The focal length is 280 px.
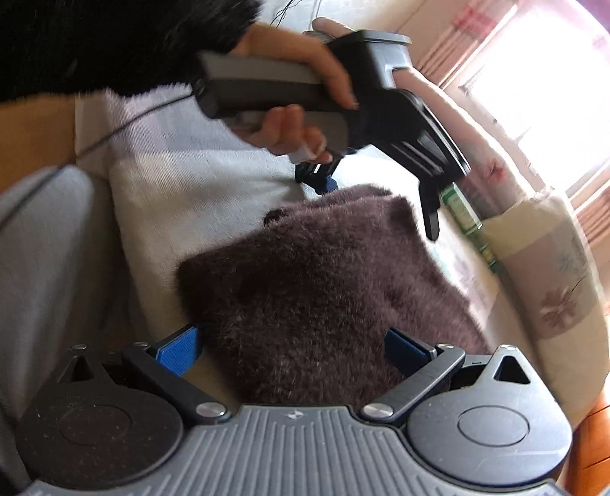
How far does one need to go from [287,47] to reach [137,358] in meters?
0.198

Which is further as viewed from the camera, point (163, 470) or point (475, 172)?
point (475, 172)

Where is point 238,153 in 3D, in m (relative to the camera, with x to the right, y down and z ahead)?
(-0.065, -0.114, 0.289)

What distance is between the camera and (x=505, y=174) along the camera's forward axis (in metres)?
0.666

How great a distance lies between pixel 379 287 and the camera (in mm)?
223

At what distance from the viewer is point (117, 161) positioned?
20.9 centimetres

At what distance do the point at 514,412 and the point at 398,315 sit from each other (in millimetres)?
181

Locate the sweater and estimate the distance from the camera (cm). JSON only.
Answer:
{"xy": [324, 290], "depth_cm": 19.5}

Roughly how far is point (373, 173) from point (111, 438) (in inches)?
19.11

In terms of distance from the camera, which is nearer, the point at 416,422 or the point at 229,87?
the point at 416,422

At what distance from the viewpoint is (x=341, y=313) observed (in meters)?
0.193

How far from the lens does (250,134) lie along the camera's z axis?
183mm

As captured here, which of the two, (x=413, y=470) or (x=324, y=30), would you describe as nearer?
(x=413, y=470)

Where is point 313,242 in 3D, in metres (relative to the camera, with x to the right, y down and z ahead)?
(0.011, -0.012, 0.204)

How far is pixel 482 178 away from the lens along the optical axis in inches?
28.02

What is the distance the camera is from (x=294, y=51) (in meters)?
0.157

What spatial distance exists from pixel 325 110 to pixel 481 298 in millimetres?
499

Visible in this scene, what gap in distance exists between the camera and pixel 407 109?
17.4 centimetres
